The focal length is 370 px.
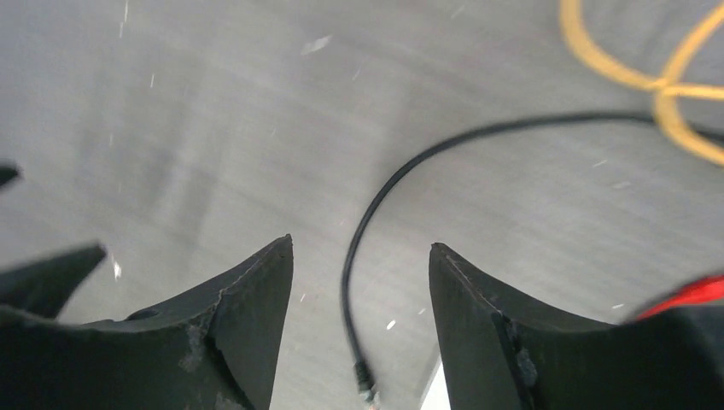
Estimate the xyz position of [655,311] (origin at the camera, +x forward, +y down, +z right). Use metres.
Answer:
(0.269, 0.077, 0.215)

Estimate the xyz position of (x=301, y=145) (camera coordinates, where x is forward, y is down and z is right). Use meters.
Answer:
(0.313, -0.052, -0.053)

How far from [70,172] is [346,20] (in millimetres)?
311

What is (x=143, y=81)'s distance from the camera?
1.108 ft

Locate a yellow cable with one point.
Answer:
(631, 77)

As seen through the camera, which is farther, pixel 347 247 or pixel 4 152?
pixel 4 152

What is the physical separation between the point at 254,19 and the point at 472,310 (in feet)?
1.022

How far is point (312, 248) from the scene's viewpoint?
321 millimetres

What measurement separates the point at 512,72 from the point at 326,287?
228 mm

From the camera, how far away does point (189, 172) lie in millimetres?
338

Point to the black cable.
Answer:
(376, 196)

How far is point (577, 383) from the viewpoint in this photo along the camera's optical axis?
50 millimetres

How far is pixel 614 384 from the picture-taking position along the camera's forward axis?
0.140ft

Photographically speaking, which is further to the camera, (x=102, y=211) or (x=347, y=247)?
(x=102, y=211)

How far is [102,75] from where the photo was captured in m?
0.346

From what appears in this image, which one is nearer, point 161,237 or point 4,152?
point 161,237

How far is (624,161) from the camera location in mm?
264

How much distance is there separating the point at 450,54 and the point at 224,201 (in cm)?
22.8

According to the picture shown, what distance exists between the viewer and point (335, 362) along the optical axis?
1.074 feet
